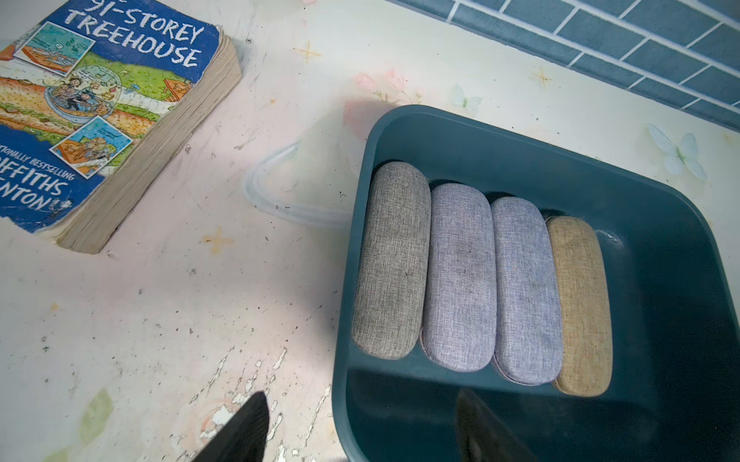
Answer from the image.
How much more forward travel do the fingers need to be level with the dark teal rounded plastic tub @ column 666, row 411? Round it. 0.09 m
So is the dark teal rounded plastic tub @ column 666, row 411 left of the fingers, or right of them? Right
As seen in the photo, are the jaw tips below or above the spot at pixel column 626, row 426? Above
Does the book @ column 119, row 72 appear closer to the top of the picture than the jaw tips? Yes
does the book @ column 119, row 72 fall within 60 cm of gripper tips Yes
